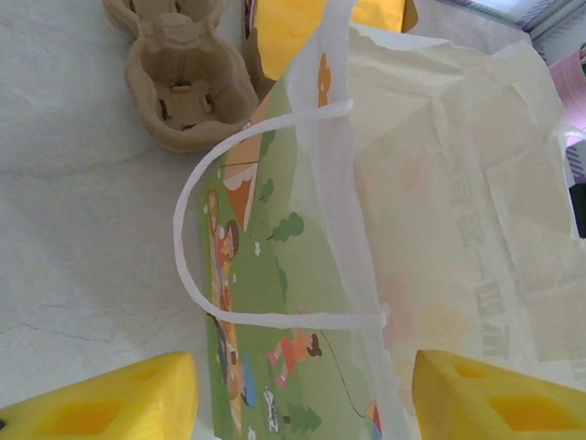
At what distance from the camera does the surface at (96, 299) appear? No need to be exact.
34 centimetres

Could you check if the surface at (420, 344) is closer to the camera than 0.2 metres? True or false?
false

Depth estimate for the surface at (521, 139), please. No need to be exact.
22 centimetres

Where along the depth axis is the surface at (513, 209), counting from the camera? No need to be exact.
23 centimetres

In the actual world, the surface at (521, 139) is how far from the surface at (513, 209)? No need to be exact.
4 centimetres

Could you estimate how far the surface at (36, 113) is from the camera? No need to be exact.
36 centimetres

